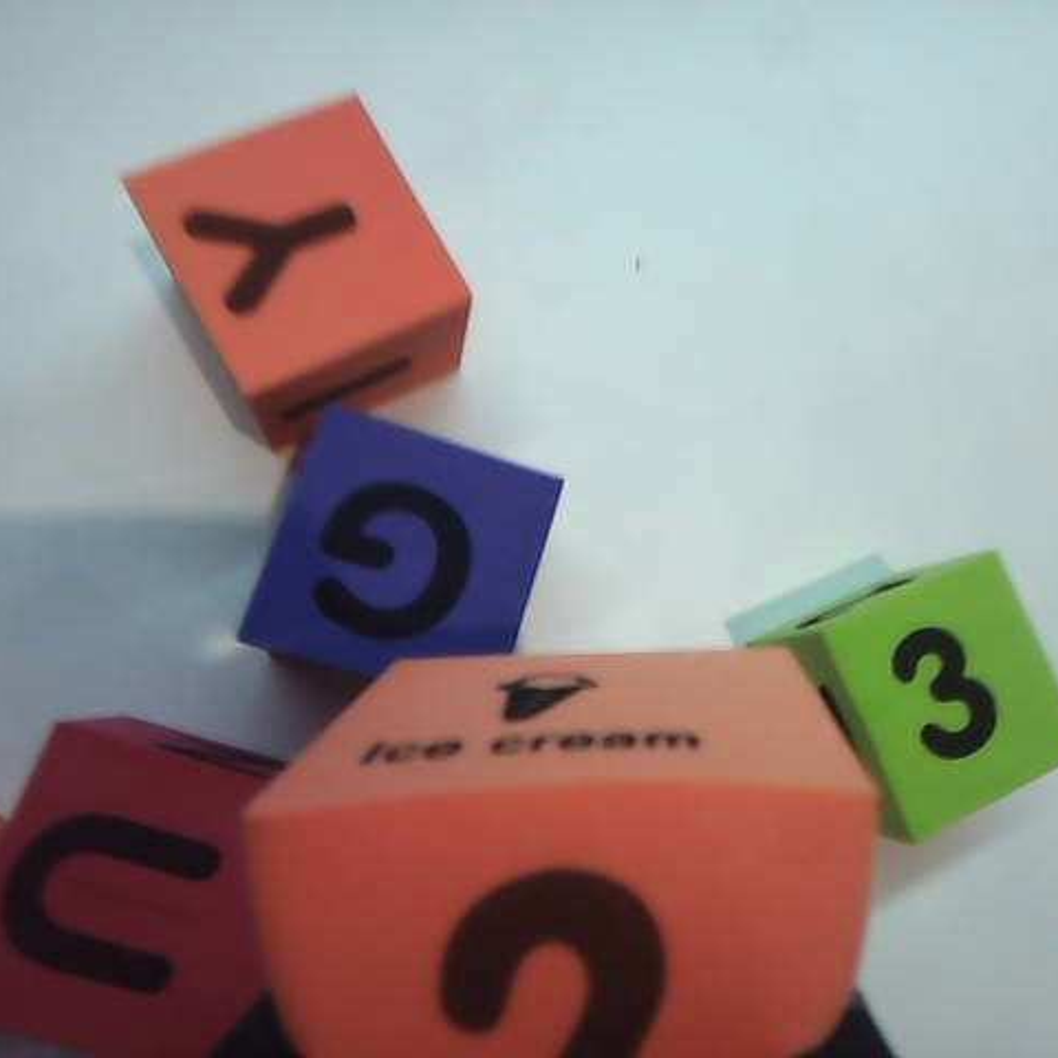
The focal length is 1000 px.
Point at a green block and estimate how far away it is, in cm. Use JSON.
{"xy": [931, 666], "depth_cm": 22.5}
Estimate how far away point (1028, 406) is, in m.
0.301
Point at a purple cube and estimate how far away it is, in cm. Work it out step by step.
Pixel: (411, 534)
Endpoints: (283, 520), (526, 601)
Size in the image = √((526 - 283)² + (601 - 520)²) = 256 px
Physical size ≈ 4.9 cm
Distance from the camera = focal length × physical size / size in the image = 1000 × 4.9 / 256 = 19.1 cm
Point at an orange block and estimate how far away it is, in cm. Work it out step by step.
Pixel: (587, 854)
Endpoints: (250, 853), (871, 853)
Size in the image = 871 - 250 = 621 px
Physical size ≈ 4.8 cm
Distance from the camera = focal length × physical size / size in the image = 1000 × 4.8 / 621 = 7.7 cm
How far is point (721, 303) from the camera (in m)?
0.281
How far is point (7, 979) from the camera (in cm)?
16.9
